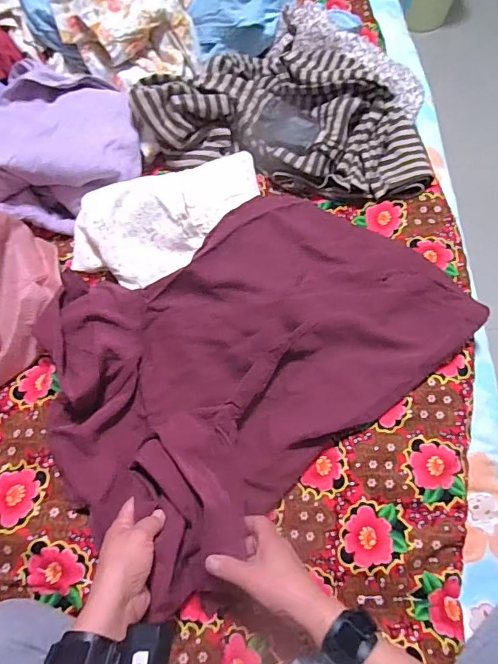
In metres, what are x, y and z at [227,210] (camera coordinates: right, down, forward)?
(-0.030, -0.169, 0.610)

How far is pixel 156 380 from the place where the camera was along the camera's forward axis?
0.562 meters

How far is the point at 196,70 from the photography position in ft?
2.363

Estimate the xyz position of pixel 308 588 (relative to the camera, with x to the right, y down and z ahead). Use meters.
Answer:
(0.057, 0.246, 0.423)

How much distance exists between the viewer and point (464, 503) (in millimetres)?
520

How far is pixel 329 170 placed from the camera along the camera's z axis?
0.705 m

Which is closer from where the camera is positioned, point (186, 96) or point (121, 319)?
point (121, 319)

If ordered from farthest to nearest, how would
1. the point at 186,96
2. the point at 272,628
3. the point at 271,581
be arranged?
the point at 186,96 → the point at 272,628 → the point at 271,581

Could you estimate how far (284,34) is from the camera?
2.524 ft

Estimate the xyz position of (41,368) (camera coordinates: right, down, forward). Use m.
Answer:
(-0.274, 0.048, 0.584)

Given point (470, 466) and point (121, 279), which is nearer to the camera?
point (470, 466)

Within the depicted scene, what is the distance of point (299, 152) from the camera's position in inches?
27.76

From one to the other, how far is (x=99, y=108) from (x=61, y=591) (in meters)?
0.652

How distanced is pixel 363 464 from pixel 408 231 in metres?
0.348

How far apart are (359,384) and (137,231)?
0.364 m

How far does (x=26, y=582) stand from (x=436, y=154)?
33.61 inches

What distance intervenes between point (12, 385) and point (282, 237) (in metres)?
0.411

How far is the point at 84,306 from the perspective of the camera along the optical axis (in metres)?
0.569

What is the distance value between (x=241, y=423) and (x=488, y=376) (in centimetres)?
35.7

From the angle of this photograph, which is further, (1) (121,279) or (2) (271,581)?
(1) (121,279)

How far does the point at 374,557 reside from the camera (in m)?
0.499

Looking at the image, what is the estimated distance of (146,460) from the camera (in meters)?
0.488

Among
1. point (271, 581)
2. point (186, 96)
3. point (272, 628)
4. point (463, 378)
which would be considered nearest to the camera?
point (271, 581)
